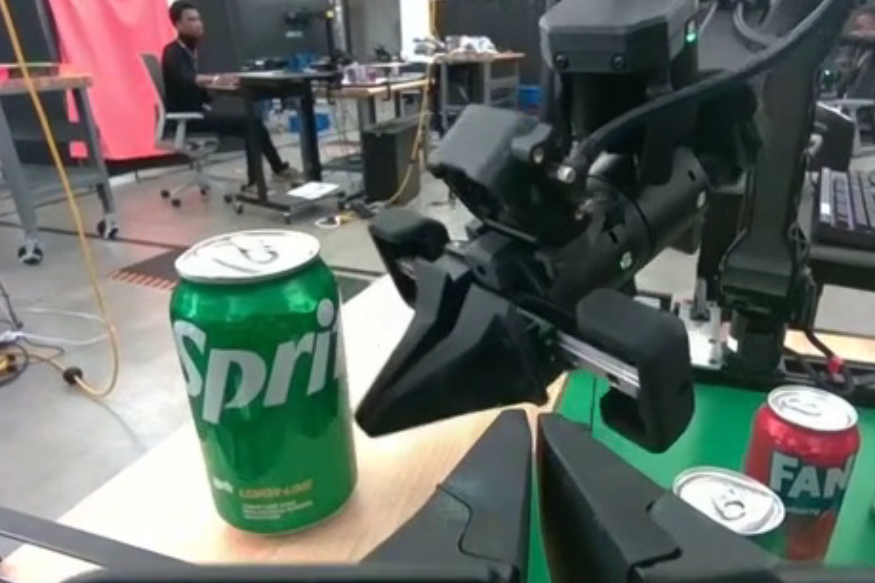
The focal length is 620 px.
max dimension of the green can seen at (256, 296) = 13.1 centimeters
the green can seen at (256, 296) width = 6.0 centimeters
distance camera to the green can seen at (256, 296) = 23.1 centimeters
